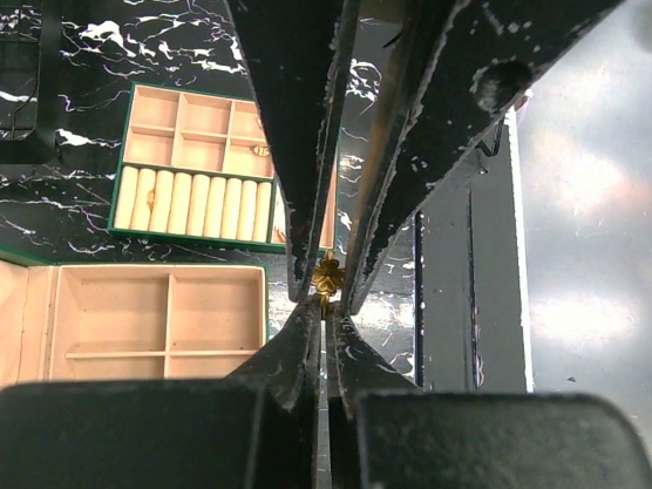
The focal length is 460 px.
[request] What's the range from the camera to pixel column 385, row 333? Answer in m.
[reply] about 0.472 m
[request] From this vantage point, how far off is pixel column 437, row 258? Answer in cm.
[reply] about 50.2 cm
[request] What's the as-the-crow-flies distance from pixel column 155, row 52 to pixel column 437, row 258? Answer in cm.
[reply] about 37.8 cm
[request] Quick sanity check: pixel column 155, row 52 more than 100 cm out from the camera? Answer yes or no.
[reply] no
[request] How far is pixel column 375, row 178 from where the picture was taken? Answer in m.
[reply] about 0.094 m
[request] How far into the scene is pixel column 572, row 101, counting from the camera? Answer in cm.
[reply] about 59.9 cm
